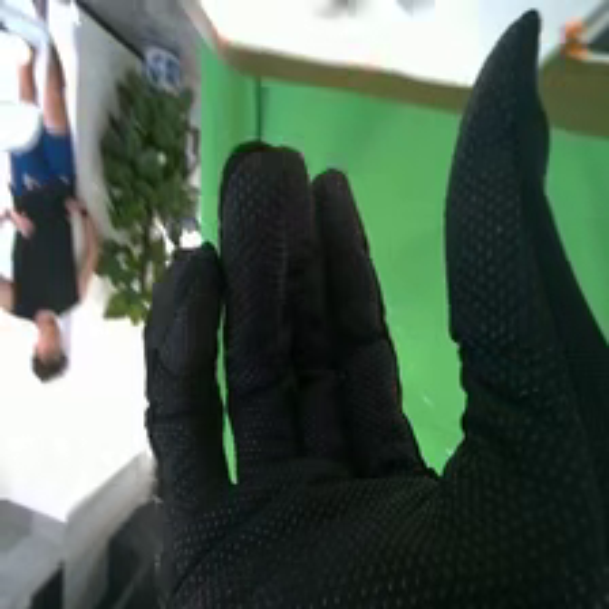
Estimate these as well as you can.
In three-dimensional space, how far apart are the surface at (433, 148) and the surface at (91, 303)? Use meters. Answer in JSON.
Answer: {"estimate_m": 2.81}
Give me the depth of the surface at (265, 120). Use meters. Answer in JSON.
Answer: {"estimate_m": 1.25}
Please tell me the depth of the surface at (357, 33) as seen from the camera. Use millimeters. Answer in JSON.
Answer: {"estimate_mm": 274}
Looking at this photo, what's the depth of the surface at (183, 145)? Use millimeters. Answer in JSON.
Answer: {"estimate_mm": 2710}
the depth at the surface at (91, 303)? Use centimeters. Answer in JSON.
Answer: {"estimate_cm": 264}
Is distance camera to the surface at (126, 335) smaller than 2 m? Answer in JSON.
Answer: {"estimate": false}
